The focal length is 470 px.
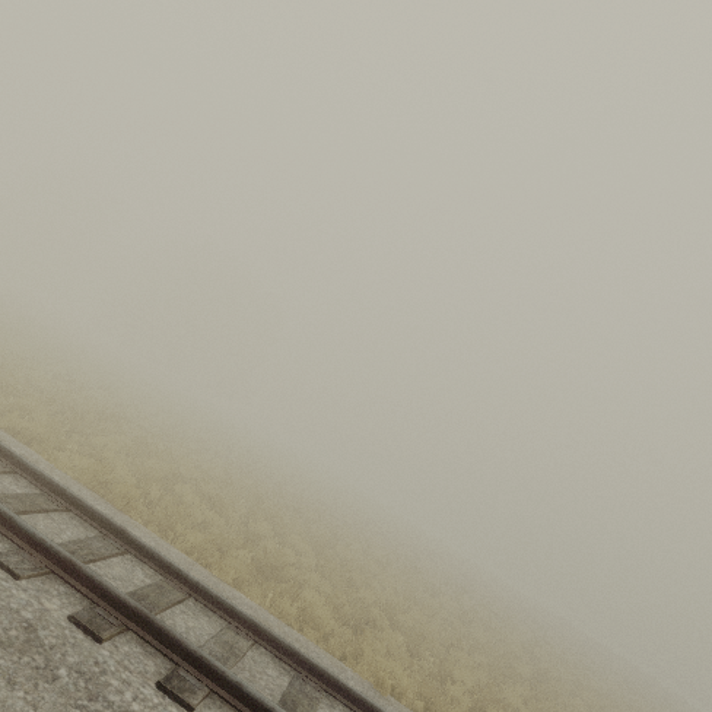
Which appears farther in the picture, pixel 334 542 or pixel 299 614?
pixel 334 542

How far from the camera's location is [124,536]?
702 cm

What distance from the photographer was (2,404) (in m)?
11.8

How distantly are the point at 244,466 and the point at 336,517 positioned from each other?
5.91 m

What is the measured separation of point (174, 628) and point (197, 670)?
2.90 ft

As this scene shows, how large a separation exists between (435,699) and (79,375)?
19.4m

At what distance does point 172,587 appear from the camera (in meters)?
6.61

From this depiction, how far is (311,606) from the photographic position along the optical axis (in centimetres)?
943

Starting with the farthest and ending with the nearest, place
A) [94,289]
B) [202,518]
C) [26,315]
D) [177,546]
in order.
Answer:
[94,289]
[26,315]
[202,518]
[177,546]

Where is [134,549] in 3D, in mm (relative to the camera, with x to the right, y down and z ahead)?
(-3058, 2672, 6955)

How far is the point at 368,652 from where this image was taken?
28.4 ft

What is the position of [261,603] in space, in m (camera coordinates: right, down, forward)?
(-1.70, 4.54, 9.13)

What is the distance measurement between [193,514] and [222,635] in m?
4.87

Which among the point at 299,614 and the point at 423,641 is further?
the point at 423,641

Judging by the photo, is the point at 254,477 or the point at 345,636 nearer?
the point at 345,636

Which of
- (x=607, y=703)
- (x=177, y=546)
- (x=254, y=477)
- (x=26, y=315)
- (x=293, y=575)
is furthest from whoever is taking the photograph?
(x=26, y=315)

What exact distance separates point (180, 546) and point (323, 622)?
3.10m

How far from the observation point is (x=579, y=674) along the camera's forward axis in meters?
20.6

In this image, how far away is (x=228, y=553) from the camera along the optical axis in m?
10.4

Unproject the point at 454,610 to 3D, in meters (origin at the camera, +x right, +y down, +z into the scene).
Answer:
(3.83, 9.65, 18.34)
